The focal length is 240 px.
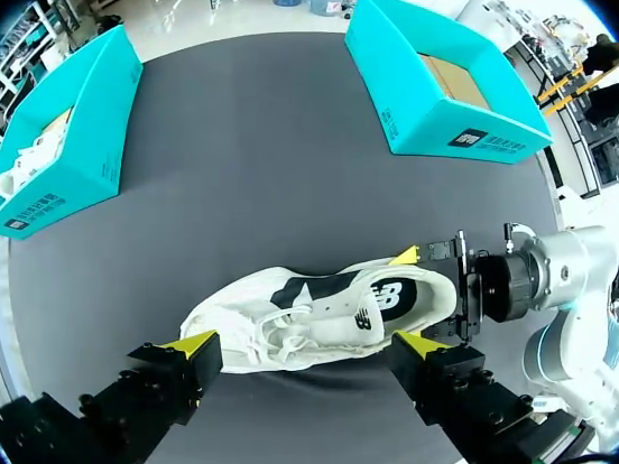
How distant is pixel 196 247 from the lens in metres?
0.274

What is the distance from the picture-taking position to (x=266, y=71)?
1.100ft

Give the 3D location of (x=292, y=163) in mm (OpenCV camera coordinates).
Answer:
(-23, -93, 309)

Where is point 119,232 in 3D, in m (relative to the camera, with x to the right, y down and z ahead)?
(-0.273, -0.004, 0.261)

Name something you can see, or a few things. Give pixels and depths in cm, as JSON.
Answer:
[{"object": "shoe", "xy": [321, 296], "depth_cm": 19.7}]

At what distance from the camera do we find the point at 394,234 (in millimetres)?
310

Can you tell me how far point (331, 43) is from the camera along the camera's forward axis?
0.370 m

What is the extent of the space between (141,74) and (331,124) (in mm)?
406

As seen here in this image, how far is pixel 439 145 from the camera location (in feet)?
0.999

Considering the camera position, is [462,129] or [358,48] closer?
[462,129]

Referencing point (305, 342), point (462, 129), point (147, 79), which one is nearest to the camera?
point (305, 342)

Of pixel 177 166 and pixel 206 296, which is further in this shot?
pixel 177 166

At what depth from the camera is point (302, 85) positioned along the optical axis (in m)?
0.337

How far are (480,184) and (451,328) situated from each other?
0.285m

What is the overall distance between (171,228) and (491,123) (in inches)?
18.18

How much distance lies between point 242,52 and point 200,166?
10.12 inches

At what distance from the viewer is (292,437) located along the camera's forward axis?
24.1 centimetres

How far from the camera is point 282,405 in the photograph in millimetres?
250
